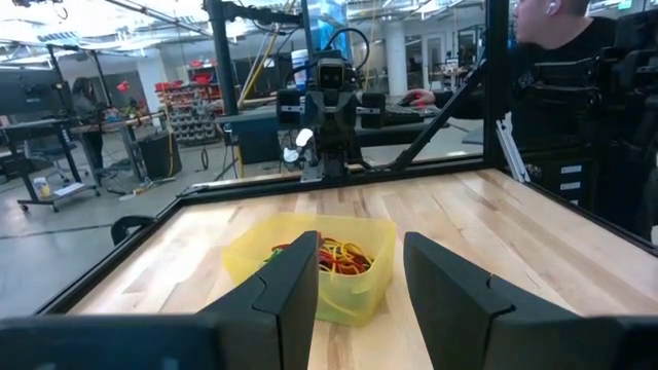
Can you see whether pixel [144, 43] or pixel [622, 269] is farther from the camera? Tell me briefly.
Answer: It's pixel [144, 43].
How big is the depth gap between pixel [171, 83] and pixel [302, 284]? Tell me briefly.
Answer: That's about 10.8 feet.
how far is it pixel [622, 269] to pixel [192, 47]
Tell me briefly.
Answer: 12.9 feet
